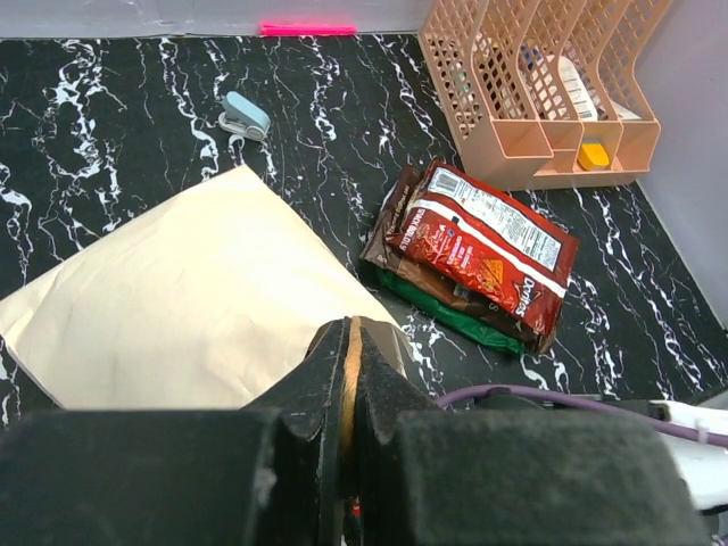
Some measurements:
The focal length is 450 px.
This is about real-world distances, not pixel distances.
dist point (538,173) to point (635,447): 0.70 m
distance from point (633,391) to point (30,92): 0.88 m
point (39,394) to point (603,381) straight line: 0.67 m
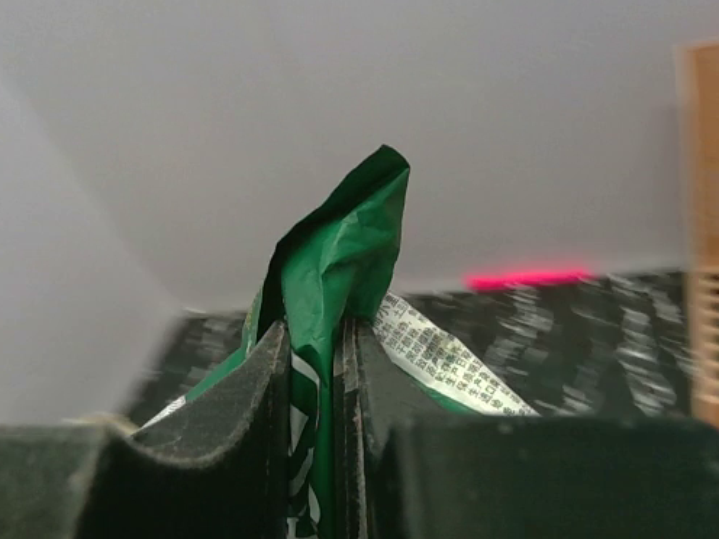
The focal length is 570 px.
dist point (192,202) to point (64,110): 0.22 m
distance from point (22,380) to point (335,68): 0.58 m
point (363,264) to point (716,94) straight line: 0.53 m
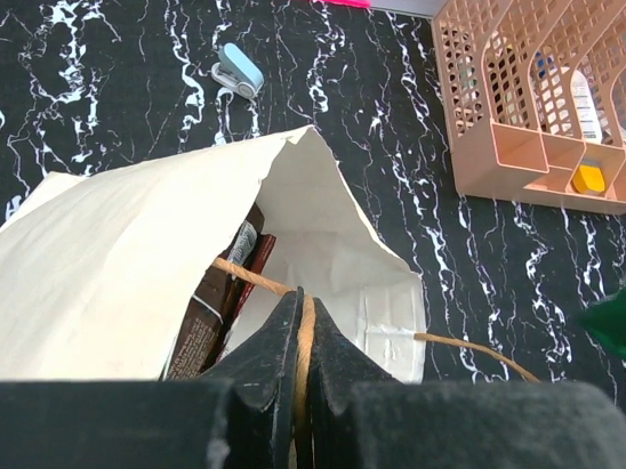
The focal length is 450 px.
dist point (102,153) to point (27,428): 0.52 m
distance from point (454,69) to point (289,370): 0.71 m
point (239,137) to point (356,331) straight line: 0.31 m
